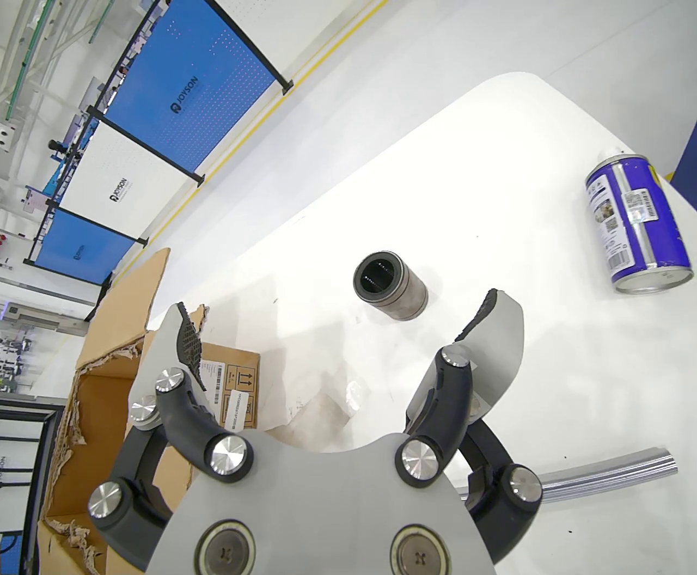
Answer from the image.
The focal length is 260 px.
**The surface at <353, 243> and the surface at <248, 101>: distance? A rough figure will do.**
About 259 centimeters apart.

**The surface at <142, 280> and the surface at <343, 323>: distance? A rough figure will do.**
About 27 centimeters apart.

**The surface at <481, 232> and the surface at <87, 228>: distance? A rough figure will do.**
About 403 centimeters apart.

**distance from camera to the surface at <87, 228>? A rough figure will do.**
Somewhere near 291 centimeters.

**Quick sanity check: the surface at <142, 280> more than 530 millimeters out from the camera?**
no

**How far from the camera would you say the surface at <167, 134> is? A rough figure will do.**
The depth is 237 centimeters.

